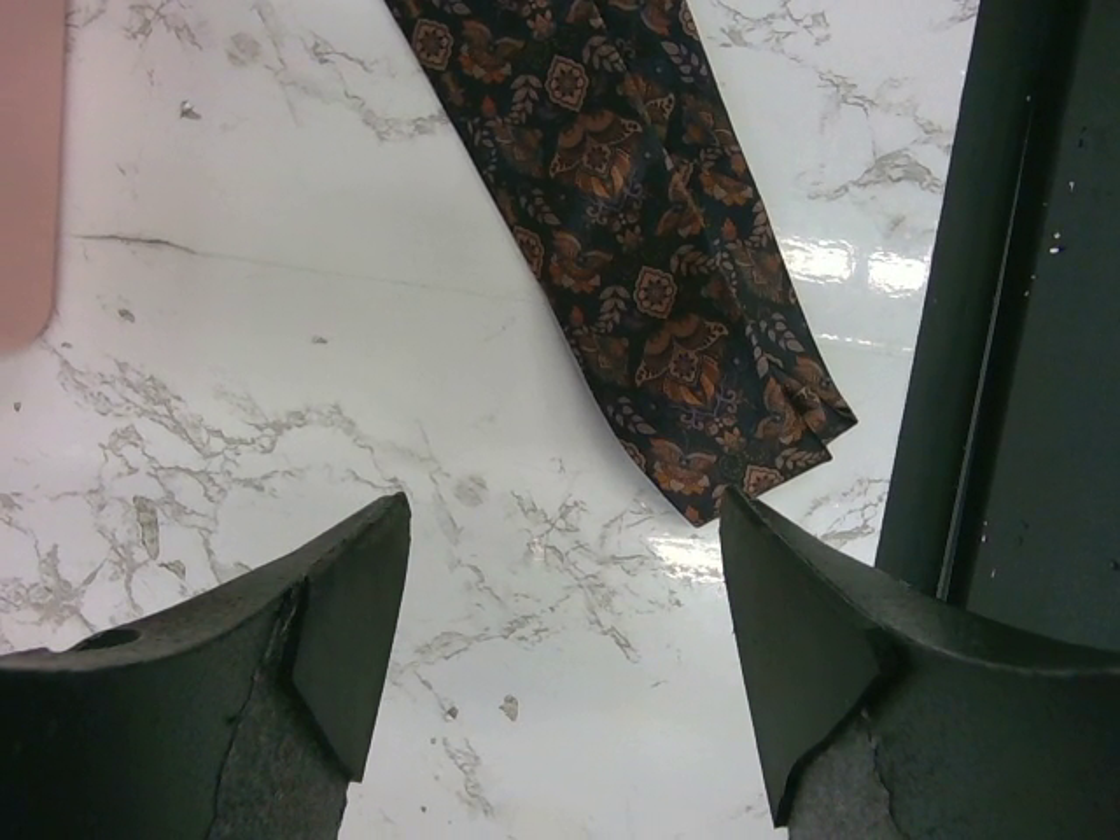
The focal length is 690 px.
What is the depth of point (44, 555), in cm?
28.2
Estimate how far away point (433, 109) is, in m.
0.267
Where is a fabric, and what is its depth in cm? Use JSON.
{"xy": [585, 105], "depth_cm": 25.6}
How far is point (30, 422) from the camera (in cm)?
27.7
